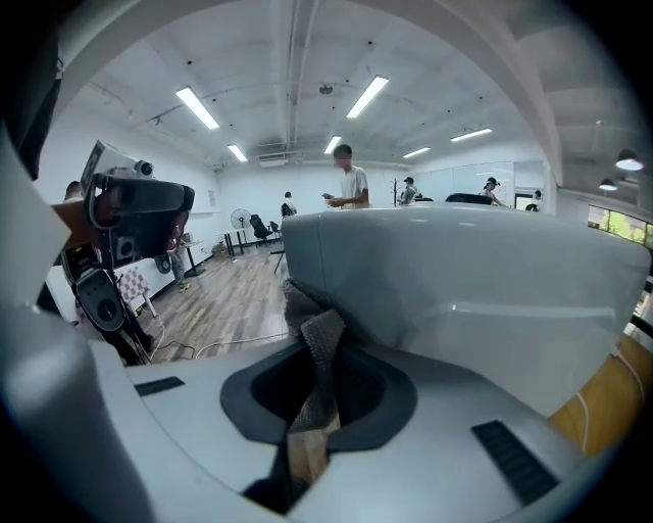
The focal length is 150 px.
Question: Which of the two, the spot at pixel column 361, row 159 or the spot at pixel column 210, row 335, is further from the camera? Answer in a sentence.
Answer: Measured from the camera, the farther of the spot at pixel column 361, row 159 and the spot at pixel column 210, row 335 is the spot at pixel column 361, row 159.

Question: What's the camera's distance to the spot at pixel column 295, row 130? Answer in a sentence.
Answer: From where the picture was taken, the spot at pixel column 295, row 130 is about 3.60 m away.

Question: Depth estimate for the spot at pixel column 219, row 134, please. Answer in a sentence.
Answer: The camera's distance to the spot at pixel column 219, row 134 comes out to 2.88 m.

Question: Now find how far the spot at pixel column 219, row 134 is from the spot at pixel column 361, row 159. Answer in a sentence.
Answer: Measured point to point, the spot at pixel column 361, row 159 and the spot at pixel column 219, row 134 are 4.55 m apart.

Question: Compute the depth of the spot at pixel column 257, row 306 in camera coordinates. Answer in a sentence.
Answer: The estimated depth of the spot at pixel column 257, row 306 from the camera is 1.82 m.

